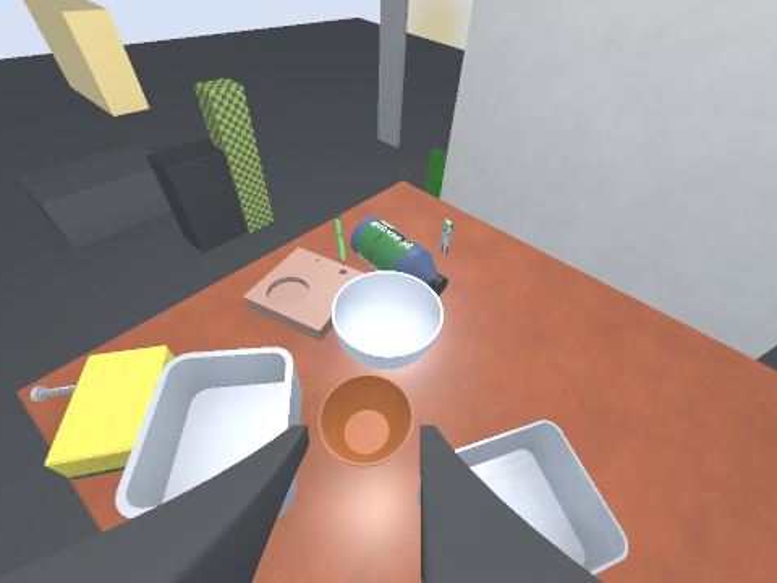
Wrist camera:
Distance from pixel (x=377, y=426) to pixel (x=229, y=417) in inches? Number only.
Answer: 6.1
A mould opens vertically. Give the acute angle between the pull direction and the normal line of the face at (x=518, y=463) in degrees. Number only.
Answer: 0
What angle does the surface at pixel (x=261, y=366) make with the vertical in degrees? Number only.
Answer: 0
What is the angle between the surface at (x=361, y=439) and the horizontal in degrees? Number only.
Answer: 0
